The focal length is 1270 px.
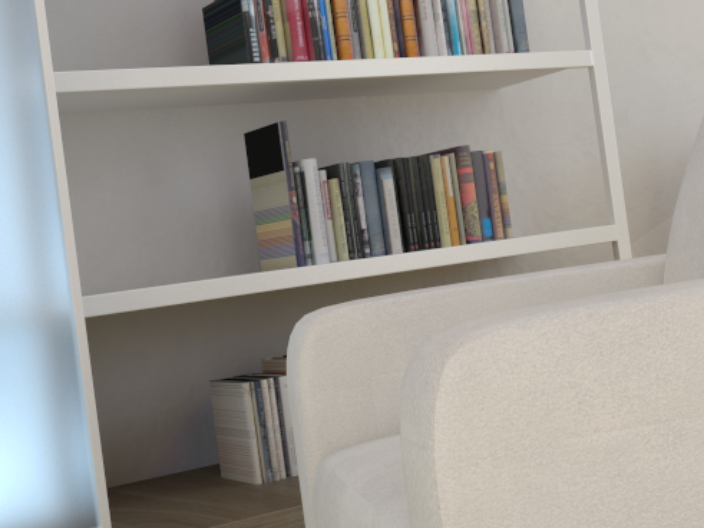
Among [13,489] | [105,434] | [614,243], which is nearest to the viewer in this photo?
[13,489]

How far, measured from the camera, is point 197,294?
107 inches

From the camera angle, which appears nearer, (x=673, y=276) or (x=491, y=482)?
(x=491, y=482)

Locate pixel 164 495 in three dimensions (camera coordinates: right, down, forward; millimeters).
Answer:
(-421, 518, 2859)

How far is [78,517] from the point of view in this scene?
7.68 ft

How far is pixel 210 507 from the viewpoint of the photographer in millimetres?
2648

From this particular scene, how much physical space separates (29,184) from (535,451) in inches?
57.9

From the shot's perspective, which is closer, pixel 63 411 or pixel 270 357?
pixel 63 411

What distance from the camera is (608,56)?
3.98 metres

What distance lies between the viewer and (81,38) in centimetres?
310

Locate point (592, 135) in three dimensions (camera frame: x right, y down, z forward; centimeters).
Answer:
(75, -40, 393)

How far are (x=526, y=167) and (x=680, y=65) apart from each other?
75 cm

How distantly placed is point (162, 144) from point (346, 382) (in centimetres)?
149

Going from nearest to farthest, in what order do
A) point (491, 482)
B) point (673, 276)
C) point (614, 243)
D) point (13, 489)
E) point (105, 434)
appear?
point (491, 482)
point (673, 276)
point (13, 489)
point (105, 434)
point (614, 243)

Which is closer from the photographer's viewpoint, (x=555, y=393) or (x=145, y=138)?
(x=555, y=393)

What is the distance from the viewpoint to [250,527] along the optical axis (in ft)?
8.14

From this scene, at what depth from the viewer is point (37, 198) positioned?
2.33m

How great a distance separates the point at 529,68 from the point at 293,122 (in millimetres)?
643

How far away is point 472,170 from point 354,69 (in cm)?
43

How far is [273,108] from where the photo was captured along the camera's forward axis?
11.0 ft

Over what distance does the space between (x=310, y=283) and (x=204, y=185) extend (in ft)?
1.75

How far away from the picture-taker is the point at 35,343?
2318 millimetres

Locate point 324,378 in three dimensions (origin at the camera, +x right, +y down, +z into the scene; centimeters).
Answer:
(-4, 17, 186)
